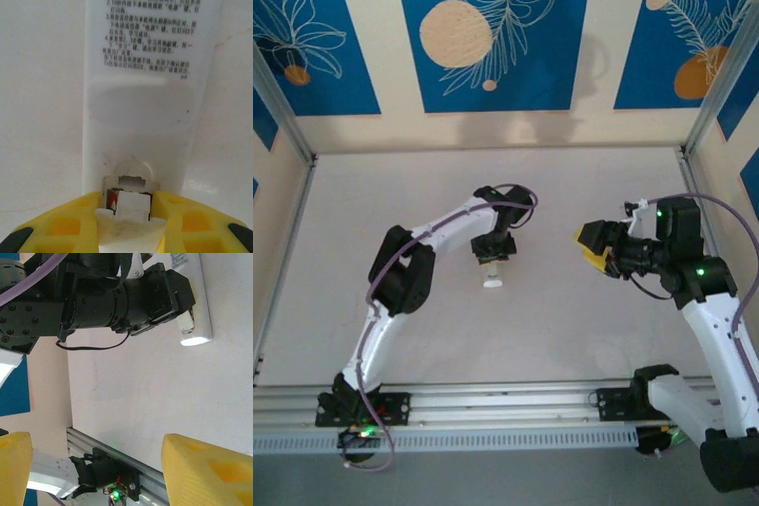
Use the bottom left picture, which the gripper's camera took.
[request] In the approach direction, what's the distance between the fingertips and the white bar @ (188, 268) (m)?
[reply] 0.31 m
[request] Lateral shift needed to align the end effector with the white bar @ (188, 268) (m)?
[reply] right: 0.14 m
